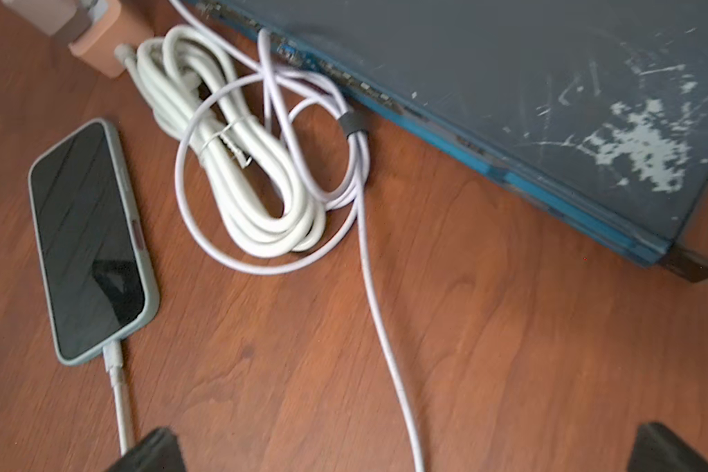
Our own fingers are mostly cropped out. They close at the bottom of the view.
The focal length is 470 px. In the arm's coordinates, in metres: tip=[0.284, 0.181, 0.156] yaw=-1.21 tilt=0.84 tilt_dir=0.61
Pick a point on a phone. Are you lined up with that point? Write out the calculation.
Phone: at (102, 294)
Spot straight below the gripper: (499, 409)
Gap right in the picture ≈ -0.247 m
Gap up in the picture ≈ 0.058 m
Picture right, in the arm's axes = (cos(yaw), sin(yaw)) = (cos(-1.21), sin(-1.21)) = (0.353, -0.936)
Picture up, in the arm's axes = (-sin(yaw), cos(yaw)) = (0.936, 0.353)
Move = gap right · picture right + gap up · picture up = -0.247 · (0.353, -0.936) + 0.058 · (0.936, 0.353) = (-0.033, 0.252) m
Goal = tip + move = (0.284, 0.181) + (-0.033, 0.252) = (0.251, 0.433) m
Distance to move = √((-0.033)² + 0.252²) = 0.254 m
Lined up (within 0.02 m)? 0.254 ≥ 0.02, so no
